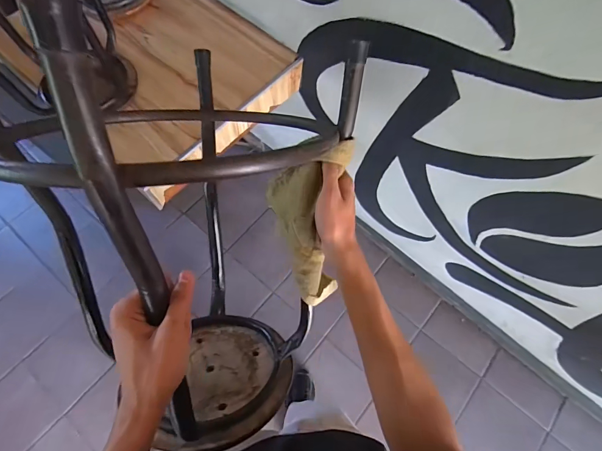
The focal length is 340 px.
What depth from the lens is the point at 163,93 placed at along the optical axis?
3.115 feet

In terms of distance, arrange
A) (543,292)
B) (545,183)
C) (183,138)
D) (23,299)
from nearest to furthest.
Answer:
1. (545,183)
2. (183,138)
3. (543,292)
4. (23,299)

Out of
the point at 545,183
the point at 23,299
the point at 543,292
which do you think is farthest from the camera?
the point at 23,299

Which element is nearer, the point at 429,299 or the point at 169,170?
the point at 169,170

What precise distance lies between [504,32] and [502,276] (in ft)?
2.604

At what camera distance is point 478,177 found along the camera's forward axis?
894 millimetres

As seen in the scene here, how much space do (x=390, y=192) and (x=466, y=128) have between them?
16.97 inches

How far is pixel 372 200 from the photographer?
4.376 feet

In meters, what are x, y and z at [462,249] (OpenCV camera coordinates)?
(0.553, 0.082, 1.160)

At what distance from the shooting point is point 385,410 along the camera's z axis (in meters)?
0.379

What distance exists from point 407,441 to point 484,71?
66.4 centimetres

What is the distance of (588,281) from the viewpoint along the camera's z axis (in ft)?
2.833

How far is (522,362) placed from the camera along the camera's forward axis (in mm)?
1365

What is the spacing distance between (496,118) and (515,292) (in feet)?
2.177

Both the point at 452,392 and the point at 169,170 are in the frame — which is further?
the point at 452,392

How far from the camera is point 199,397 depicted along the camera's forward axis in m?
0.511

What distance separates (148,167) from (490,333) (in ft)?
5.113

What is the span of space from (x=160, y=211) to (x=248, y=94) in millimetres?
419

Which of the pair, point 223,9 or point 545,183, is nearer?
point 545,183

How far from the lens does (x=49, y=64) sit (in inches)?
7.01

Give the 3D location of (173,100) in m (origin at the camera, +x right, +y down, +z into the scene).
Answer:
(-0.355, -0.350, 0.948)

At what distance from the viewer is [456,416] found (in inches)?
53.70

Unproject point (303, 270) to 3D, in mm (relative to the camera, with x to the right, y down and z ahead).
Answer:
(4, 63, 478)
